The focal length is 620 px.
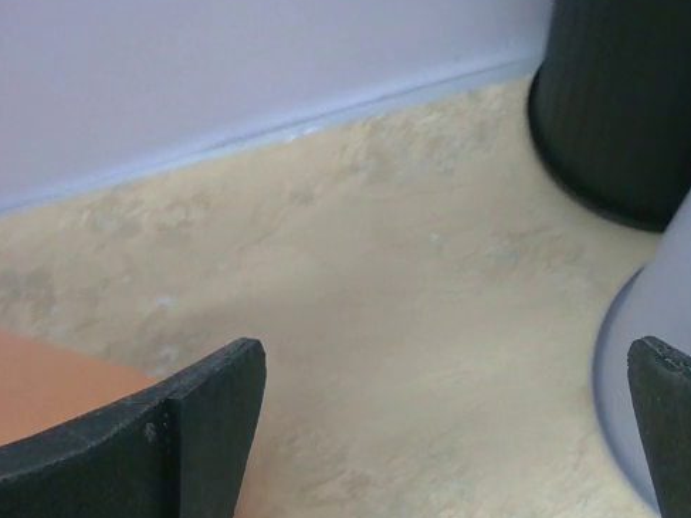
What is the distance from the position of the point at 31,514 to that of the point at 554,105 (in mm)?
470

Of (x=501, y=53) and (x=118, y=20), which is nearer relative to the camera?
(x=118, y=20)

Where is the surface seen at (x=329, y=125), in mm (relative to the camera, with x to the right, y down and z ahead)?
(-12, -130, 617)

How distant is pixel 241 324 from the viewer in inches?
22.20

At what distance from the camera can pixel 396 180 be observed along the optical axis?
0.570 metres

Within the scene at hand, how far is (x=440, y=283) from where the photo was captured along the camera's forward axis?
1.702ft

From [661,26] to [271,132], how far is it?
39.3 centimetres

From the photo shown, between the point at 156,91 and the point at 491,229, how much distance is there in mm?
322

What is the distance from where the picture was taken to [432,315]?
510 millimetres

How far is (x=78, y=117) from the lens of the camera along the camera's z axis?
0.607m

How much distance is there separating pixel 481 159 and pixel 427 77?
106mm

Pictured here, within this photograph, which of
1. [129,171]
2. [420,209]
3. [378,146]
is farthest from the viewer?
[129,171]

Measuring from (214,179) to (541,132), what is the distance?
1.045 ft

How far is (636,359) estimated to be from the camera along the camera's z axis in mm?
134

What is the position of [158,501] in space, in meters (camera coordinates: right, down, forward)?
(-0.028, 0.037, 0.099)

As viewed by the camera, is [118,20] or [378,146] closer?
[118,20]

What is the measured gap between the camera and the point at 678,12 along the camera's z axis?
12.55 inches

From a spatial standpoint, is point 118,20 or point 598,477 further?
point 118,20

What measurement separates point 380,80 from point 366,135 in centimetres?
5.5

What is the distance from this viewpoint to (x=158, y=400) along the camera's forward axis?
105 millimetres

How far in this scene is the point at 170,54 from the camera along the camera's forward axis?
550 millimetres

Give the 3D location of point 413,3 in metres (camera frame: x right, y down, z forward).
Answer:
(0.059, -0.215, 0.522)

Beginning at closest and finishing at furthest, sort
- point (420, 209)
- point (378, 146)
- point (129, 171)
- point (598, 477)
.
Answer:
point (598, 477)
point (420, 209)
point (378, 146)
point (129, 171)
